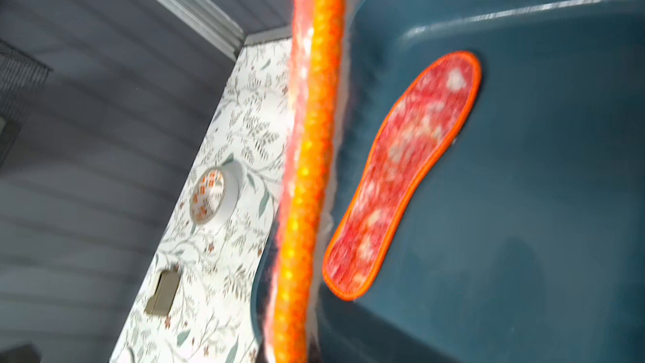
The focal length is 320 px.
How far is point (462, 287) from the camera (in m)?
0.239
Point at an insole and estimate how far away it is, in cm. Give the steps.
Location: (426, 118)
Endpoints: (329, 287), (464, 51)
Size in the image = sqrt((464 - 329)^2 + (287 - 51)^2) = 272 px
True size ≈ 23.9 cm
Distance = focal length * true size / size in the image = 320 * 23.9 / 272 = 28.1 cm
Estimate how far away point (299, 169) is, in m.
0.067
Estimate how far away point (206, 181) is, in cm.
51.8
